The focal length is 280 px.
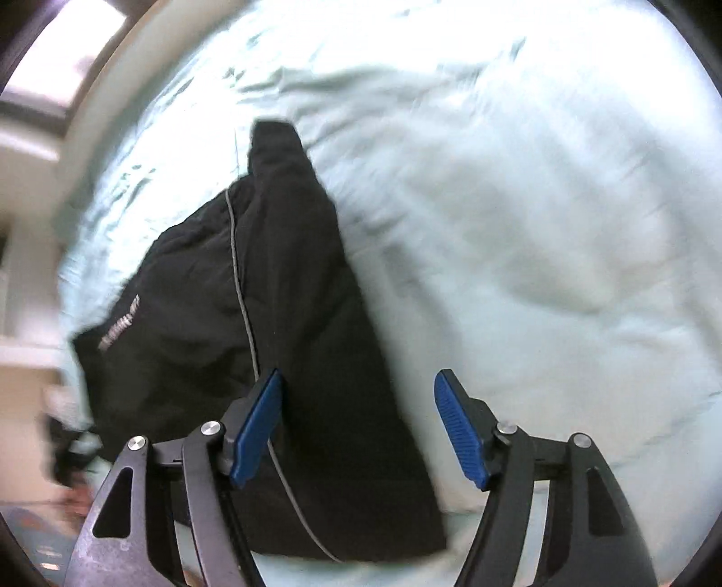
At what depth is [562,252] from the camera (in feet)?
0.442

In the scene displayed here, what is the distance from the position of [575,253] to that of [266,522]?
0.868 feet

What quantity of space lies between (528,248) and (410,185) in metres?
0.094

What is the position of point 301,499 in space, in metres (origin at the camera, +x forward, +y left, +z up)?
(0.133, 0.035, -0.119)

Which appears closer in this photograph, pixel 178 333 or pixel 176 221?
pixel 178 333

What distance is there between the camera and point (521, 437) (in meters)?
0.063

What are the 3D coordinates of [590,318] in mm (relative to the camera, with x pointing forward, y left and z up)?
(128, -145, -11)

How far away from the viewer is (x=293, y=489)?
13.2cm

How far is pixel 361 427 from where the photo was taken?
0.130 metres

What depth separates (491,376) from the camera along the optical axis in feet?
0.487

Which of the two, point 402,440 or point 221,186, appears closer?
point 402,440

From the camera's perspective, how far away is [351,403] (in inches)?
5.17

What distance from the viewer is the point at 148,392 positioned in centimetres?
16.4

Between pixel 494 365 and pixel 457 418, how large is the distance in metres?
0.080

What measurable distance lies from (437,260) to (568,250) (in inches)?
3.48

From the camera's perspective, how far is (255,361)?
0.153 m

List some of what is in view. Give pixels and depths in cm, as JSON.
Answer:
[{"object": "pale bedsheet", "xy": [542, 226], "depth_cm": 14.2}]
